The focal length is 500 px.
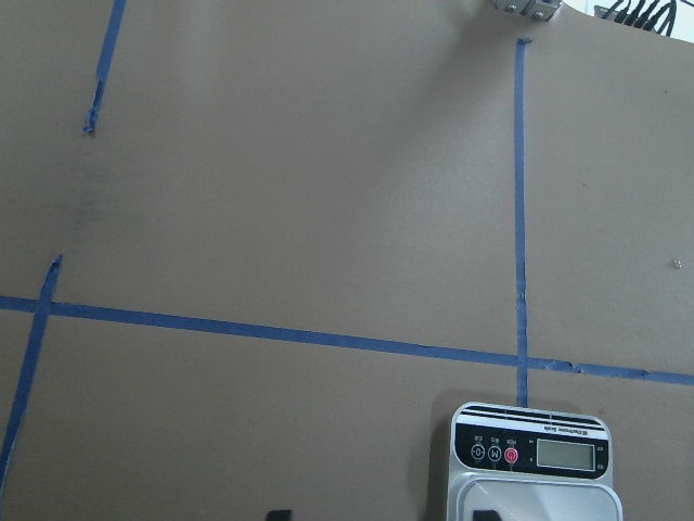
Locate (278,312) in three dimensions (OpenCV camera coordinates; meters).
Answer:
(-0.058, 0.040, 0.421)

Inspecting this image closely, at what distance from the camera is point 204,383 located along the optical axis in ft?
1.30

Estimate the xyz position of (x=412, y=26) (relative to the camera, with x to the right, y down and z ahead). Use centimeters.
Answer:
(6.7, -24.4, 51.9)

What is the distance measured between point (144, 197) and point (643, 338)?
479 millimetres

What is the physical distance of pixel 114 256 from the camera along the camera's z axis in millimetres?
403

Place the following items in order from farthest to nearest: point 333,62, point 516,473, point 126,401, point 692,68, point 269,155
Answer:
point 692,68, point 333,62, point 269,155, point 516,473, point 126,401

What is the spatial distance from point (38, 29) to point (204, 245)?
24.0 cm

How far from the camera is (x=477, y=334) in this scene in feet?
1.49

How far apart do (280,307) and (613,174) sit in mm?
375

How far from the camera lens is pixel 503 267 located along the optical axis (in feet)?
1.56

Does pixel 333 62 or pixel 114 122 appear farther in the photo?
pixel 333 62

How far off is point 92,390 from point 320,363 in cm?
17.4

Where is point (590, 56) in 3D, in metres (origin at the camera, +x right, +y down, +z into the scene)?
(0.270, -0.230, 0.560)

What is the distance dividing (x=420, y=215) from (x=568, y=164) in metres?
0.18

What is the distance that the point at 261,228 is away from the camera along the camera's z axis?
43.5 centimetres

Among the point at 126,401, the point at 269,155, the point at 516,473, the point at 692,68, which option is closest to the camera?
the point at 126,401

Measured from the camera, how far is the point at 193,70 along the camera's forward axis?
45.6 centimetres

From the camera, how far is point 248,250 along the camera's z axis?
0.43 meters

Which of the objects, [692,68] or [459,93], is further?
[692,68]

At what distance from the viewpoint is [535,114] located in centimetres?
52.5

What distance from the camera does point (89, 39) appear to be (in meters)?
0.44

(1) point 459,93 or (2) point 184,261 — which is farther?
(1) point 459,93

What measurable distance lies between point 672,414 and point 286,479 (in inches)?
14.43
